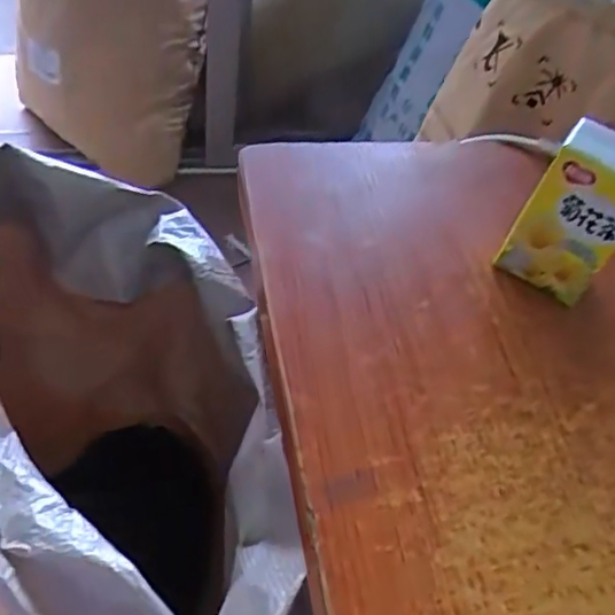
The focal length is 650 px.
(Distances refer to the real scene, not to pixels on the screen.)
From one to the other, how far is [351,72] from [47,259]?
2.746ft

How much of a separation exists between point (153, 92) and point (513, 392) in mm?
994

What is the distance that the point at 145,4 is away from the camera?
3.570ft

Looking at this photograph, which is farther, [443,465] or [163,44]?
[163,44]

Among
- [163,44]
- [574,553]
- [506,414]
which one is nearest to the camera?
[574,553]

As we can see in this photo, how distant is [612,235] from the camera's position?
1.427 ft

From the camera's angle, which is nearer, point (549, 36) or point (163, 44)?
point (549, 36)

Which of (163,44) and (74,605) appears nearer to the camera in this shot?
(74,605)

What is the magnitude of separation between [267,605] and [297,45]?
1033 mm

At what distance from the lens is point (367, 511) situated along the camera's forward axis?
36.4cm

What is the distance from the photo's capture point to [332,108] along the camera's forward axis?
129.7 centimetres

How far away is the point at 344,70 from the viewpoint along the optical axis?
4.098 feet

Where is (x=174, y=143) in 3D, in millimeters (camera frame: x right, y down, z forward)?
(-260, -318, 1299)

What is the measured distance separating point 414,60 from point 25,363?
75.6 cm

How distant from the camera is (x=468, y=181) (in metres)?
0.55

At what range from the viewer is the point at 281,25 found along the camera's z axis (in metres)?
1.17

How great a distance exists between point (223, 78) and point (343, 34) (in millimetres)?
230

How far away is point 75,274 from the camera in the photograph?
574 mm

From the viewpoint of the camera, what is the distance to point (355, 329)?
17.53 inches

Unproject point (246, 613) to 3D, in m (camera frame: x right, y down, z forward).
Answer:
(-0.040, 0.203, 0.417)

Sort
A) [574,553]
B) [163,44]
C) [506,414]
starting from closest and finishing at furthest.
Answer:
[574,553]
[506,414]
[163,44]

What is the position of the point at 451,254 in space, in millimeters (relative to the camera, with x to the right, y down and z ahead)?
(107, -39, 502)

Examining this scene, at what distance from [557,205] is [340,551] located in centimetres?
26.4
